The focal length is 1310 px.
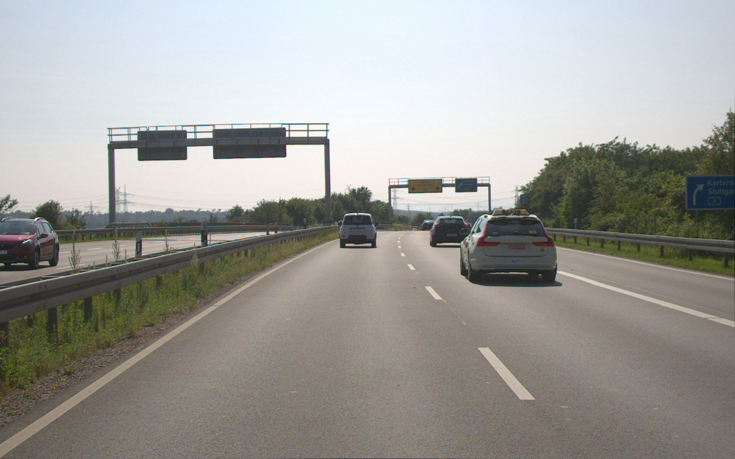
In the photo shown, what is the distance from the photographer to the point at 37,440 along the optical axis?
339 inches

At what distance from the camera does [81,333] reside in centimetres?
1393

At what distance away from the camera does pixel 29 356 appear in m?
13.0

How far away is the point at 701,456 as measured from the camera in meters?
8.17

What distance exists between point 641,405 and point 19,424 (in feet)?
15.5

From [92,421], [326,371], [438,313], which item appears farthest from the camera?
[438,313]

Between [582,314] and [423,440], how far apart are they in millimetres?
10949

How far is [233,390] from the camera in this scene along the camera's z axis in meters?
11.0

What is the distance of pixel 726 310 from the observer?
19.9 m

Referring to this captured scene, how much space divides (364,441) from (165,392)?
2.89 metres

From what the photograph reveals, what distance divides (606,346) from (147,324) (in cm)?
542

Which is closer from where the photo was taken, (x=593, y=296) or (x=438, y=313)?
(x=438, y=313)

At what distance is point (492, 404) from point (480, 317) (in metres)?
8.24

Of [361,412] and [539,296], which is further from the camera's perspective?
[539,296]

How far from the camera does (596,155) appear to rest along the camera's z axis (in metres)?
75.1

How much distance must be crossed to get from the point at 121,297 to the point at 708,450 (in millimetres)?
11605

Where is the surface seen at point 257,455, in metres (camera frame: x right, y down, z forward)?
(-0.67, 1.43, 8.19)

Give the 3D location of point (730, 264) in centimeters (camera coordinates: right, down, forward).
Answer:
(974, 105, 3502)

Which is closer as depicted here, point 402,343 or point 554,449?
point 554,449

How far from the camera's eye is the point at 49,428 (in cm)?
912

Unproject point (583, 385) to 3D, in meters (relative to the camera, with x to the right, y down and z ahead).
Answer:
(1.91, 1.40, 11.49)

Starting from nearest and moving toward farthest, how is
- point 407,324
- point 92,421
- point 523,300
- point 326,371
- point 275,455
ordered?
point 275,455
point 92,421
point 326,371
point 407,324
point 523,300

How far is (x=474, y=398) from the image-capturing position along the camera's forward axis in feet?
34.7
